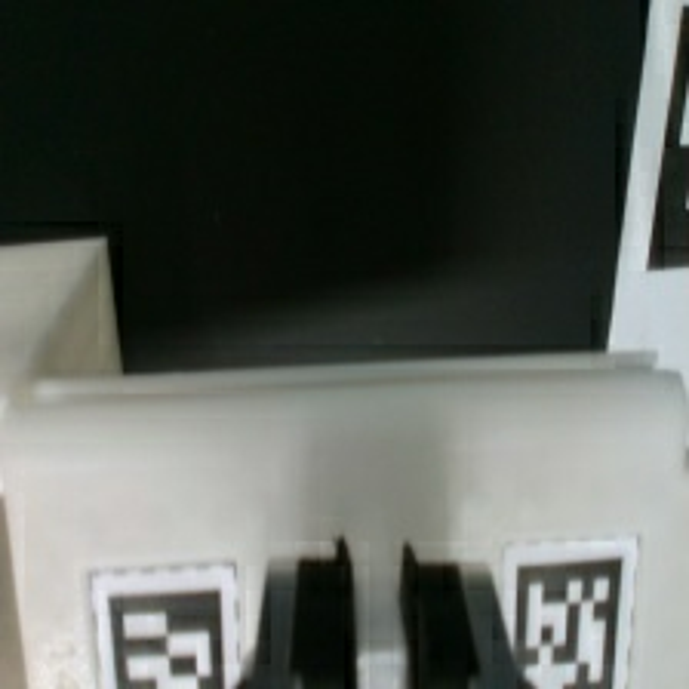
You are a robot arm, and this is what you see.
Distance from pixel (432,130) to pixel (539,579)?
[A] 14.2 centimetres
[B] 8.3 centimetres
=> [B] 8.3 centimetres
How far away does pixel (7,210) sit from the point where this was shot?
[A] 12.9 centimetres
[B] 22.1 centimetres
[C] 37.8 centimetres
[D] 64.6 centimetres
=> [A] 12.9 centimetres
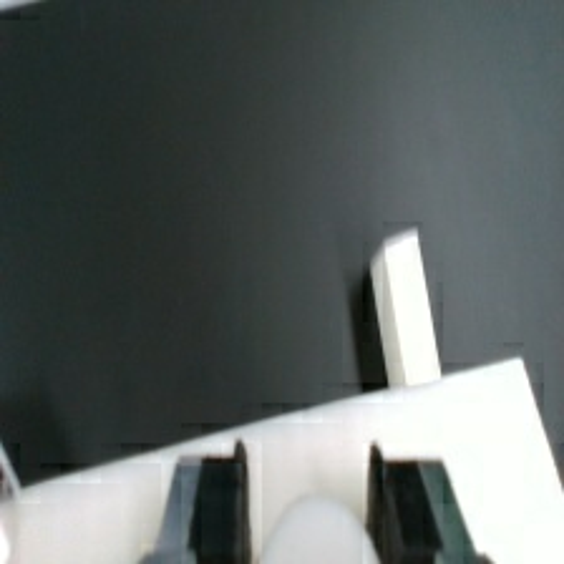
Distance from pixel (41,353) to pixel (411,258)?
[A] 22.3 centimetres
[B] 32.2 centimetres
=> [A] 22.3 centimetres
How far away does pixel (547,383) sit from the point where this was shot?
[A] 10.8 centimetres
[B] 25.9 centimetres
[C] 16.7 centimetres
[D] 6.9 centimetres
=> [B] 25.9 centimetres
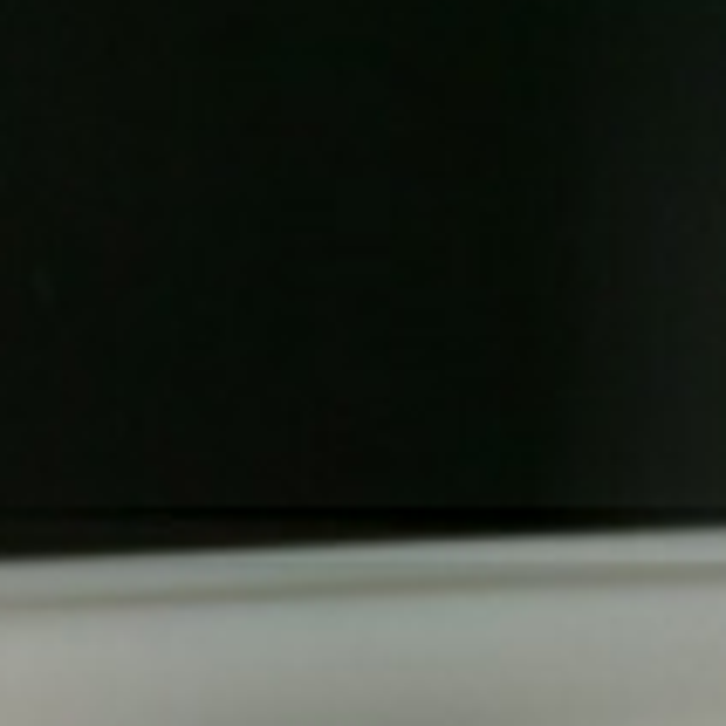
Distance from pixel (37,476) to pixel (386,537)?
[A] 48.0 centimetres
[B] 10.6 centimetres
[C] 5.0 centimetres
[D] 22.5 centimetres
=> [C] 5.0 centimetres
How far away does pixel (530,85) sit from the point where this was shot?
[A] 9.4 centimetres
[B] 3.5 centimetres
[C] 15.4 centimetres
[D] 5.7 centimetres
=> [C] 15.4 centimetres
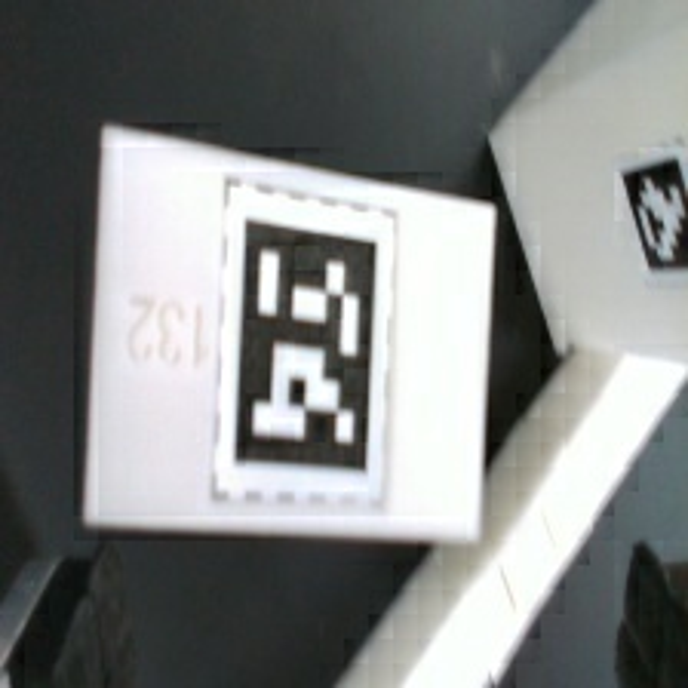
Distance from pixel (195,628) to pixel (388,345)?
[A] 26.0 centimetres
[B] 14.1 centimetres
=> [B] 14.1 centimetres
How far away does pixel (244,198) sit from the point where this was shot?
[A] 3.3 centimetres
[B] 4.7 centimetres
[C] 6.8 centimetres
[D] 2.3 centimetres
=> [C] 6.8 centimetres
